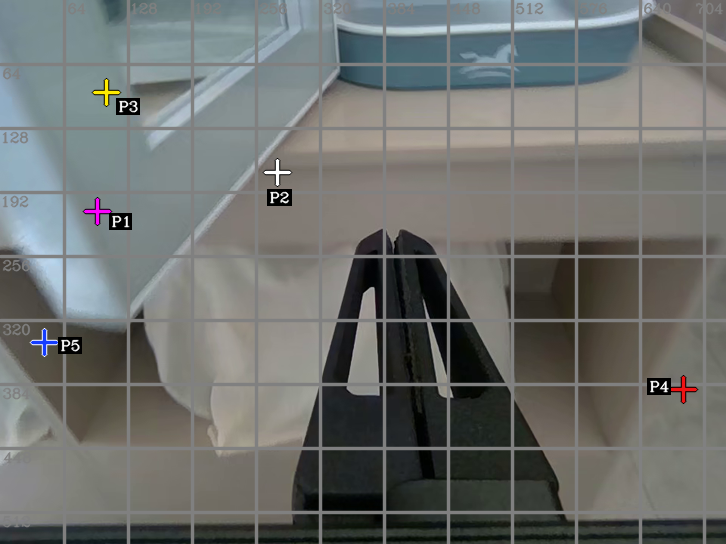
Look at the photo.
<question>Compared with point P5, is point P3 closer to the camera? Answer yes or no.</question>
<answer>yes</answer>
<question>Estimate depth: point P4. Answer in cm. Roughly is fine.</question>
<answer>120 cm</answer>
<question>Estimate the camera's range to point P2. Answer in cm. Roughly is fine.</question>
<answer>42 cm</answer>
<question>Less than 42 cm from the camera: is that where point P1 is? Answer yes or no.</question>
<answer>yes</answer>
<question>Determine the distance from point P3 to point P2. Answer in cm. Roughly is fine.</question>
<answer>23 cm</answer>
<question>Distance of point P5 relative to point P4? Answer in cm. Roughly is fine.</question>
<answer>135 cm</answer>
